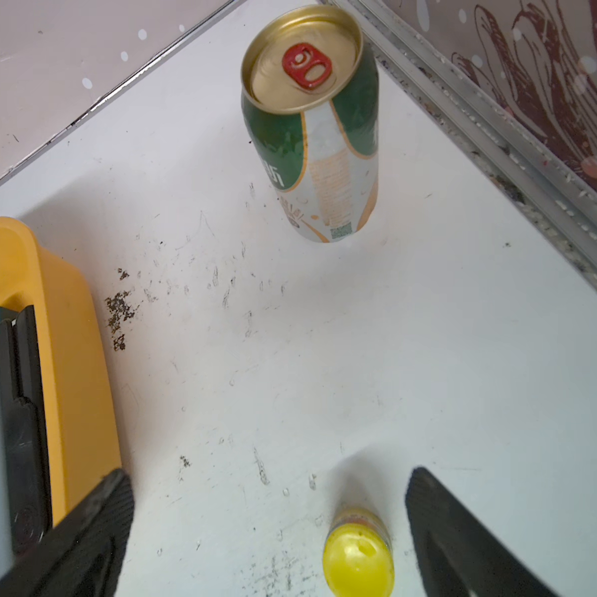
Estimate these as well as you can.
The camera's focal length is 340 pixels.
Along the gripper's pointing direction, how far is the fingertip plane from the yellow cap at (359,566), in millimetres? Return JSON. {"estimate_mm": 25}
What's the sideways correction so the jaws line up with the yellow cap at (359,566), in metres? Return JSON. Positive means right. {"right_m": 0.04}
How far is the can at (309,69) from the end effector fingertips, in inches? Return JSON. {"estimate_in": 6}
